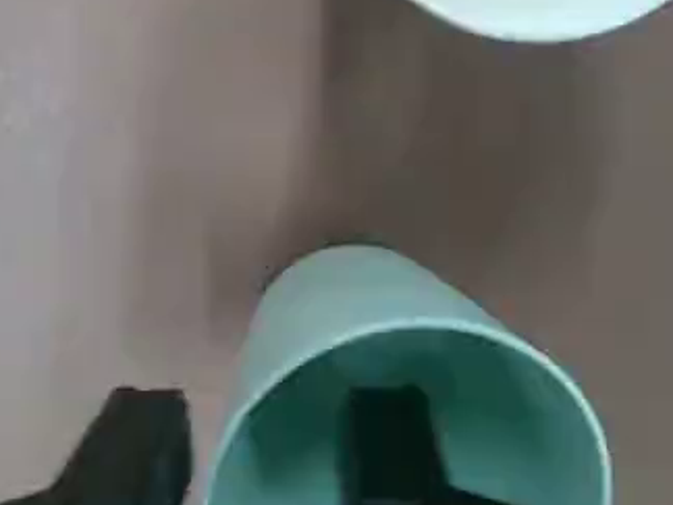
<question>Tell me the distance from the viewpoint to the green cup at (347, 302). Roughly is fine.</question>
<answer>0.16 metres</answer>
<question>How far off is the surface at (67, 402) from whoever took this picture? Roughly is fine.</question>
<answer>0.22 metres</answer>
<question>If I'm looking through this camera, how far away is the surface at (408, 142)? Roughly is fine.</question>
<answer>0.21 metres</answer>
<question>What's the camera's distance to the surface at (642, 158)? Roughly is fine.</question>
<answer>0.22 metres</answer>
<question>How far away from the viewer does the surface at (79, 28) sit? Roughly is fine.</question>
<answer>0.20 metres</answer>
